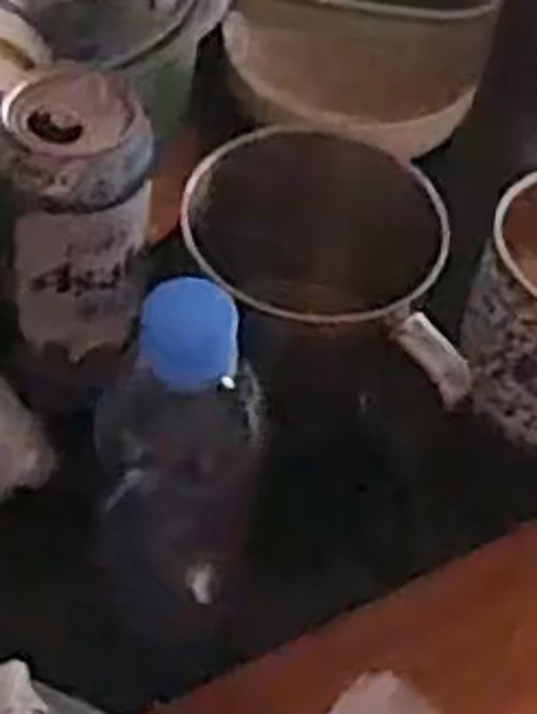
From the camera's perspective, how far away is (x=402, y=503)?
2.217ft

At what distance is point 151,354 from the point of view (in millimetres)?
442

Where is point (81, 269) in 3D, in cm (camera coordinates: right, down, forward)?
(-7.5, -3.5, 53.3)

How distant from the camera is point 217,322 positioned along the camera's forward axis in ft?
1.44

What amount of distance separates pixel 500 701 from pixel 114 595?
0.16 metres

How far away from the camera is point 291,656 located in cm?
56.1

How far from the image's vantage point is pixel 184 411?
1.522 feet

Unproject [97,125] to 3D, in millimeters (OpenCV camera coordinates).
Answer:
(-66, -88, 502)

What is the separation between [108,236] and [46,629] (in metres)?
0.16

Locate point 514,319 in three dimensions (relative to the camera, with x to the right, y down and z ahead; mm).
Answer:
(103, -16, 570)

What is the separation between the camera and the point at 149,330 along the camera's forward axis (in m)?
0.44

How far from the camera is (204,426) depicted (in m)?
0.47

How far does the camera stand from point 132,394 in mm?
457

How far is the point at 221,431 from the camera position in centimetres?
47.0
